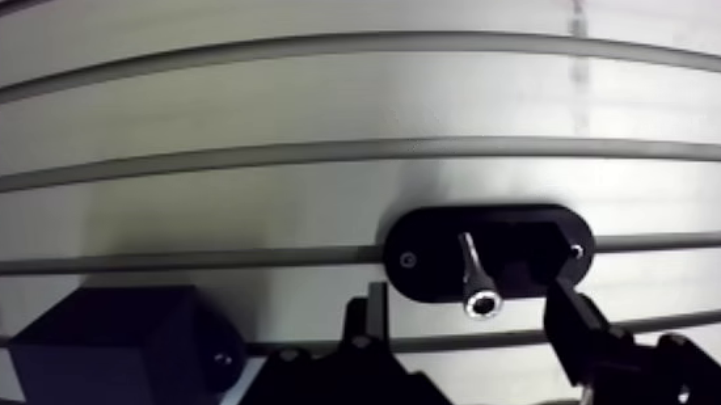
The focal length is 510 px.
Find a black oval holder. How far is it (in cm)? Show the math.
Location: (418, 247)
Edge pixels: (381, 256), (594, 248)
Apparent size = √((594 - 381)² + (256 - 248)²) = 213 px
True size ≈ 10.3 cm
Depth = focal length · true size / apparent size = 510 · 10.3 / 213 = 24.7 cm
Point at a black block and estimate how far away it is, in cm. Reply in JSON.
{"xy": [104, 379], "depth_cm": 18.2}
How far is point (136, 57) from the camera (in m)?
0.212
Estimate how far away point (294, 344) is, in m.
0.260
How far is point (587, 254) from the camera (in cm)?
22.9
